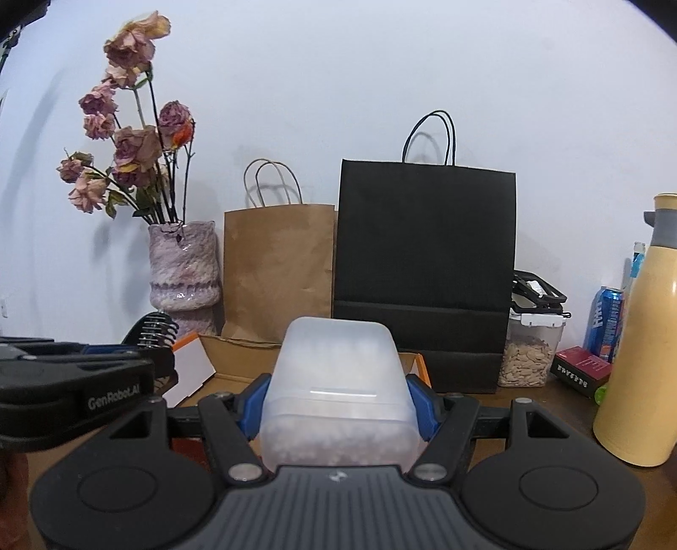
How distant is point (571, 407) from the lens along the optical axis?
0.357 metres

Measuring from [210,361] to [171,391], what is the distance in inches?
4.01

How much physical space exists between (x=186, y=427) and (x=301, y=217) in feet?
1.399

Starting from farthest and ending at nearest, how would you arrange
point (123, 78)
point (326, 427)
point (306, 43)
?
point (306, 43) > point (123, 78) > point (326, 427)

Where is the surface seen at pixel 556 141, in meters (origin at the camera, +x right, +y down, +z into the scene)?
(0.402, -0.306, 0.421)

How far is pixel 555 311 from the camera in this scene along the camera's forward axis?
0.392 m

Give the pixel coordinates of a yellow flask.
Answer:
(642, 351)

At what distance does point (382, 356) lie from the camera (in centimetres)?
13.8

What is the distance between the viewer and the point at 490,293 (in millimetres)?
397

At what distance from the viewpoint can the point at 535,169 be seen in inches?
17.51

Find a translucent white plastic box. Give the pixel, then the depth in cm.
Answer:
[336, 364], 12.9 cm

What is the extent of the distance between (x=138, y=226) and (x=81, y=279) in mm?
294

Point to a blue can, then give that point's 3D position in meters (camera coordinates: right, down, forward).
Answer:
(606, 322), at (0.499, 0.031, 0.430)

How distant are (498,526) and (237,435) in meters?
0.062

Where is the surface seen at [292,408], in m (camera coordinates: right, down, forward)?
(-0.016, 0.035, 0.103)

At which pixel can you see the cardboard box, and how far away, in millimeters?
(237, 358), 440 millimeters

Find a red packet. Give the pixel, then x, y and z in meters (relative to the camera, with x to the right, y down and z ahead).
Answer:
(581, 370), at (0.395, 0.107, 0.396)

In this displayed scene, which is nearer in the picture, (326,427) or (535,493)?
(535,493)

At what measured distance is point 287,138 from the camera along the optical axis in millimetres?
500

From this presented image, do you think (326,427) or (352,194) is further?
(352,194)

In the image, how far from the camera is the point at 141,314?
0.636 metres

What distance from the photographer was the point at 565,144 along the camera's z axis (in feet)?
1.371
